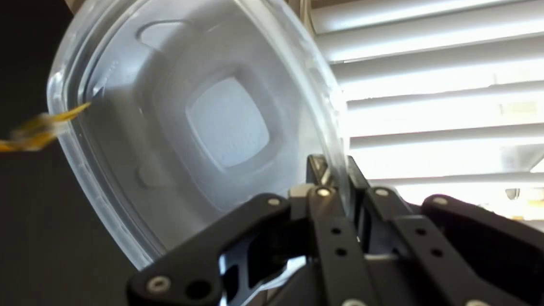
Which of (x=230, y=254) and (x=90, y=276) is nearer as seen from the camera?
(x=230, y=254)

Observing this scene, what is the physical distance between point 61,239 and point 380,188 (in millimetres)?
357

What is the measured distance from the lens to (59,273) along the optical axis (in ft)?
1.183

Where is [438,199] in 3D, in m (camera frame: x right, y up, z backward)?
(0.057, -0.016, -0.122)

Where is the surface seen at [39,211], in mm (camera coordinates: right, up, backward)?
(-227, -57, -345)

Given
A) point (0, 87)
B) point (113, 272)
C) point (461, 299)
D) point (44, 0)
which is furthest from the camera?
point (113, 272)

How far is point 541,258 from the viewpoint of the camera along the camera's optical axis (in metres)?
0.095

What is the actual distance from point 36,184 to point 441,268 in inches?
14.75

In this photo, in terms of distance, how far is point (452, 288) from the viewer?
7.5 centimetres

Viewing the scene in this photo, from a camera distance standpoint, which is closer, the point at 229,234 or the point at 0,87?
the point at 229,234

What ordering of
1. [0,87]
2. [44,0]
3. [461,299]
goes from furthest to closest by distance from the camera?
[44,0] → [0,87] → [461,299]

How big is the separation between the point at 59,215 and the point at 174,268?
1.111 feet

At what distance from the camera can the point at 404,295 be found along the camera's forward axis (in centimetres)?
8.4

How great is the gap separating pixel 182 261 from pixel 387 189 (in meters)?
0.078

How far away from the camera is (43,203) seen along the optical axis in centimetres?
34.9

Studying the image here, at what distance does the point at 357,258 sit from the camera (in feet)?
0.287

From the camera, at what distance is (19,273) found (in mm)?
322

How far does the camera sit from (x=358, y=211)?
0.456 ft

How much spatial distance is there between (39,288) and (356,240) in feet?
1.190

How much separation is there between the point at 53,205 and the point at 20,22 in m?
0.181

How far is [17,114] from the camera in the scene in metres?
0.329

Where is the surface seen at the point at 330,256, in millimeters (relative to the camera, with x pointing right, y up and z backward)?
(14, -26, -88)
